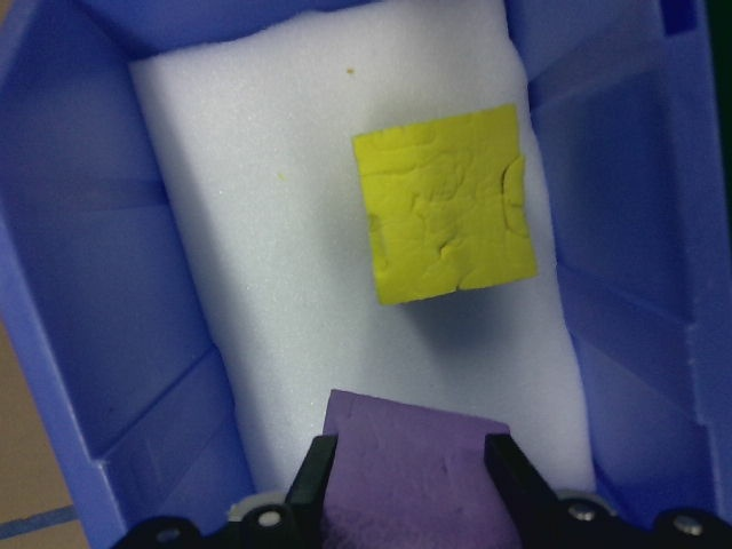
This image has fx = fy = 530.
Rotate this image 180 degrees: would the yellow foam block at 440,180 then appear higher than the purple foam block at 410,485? no
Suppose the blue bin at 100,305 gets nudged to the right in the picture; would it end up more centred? yes
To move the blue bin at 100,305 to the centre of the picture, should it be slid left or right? right
